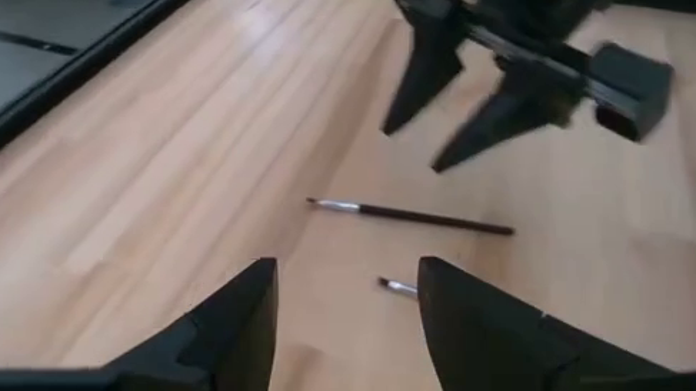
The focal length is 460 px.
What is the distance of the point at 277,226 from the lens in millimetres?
322

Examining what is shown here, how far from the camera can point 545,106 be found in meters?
0.263

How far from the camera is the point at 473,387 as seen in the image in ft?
0.265

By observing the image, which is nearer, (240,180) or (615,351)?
(615,351)

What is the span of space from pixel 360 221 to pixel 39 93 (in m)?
0.321

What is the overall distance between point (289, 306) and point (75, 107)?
297 millimetres

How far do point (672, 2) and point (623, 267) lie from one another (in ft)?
1.313

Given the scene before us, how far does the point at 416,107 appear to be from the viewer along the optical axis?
310 mm

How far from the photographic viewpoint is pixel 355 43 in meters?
0.497

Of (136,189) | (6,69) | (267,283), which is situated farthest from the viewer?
(6,69)

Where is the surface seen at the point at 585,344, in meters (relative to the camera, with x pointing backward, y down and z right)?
(-0.068, 0.021, 0.033)

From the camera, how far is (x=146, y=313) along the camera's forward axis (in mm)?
273

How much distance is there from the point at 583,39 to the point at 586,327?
0.349 meters

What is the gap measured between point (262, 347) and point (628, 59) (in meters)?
0.221

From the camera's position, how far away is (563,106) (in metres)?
0.265

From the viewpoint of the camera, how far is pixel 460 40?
0.298 metres

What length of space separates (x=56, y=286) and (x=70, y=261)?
19 millimetres

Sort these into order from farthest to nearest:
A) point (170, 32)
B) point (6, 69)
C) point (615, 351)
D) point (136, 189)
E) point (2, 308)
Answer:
point (6, 69)
point (170, 32)
point (136, 189)
point (2, 308)
point (615, 351)

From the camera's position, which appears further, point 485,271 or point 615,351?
point 485,271

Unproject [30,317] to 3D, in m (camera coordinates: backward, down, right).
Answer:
(-0.267, 0.075, -0.196)

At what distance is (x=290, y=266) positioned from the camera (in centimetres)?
30.0

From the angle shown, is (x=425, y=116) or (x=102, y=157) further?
(x=425, y=116)

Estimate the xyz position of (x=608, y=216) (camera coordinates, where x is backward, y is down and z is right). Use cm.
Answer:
(-33.7, 1.5, 18.0)
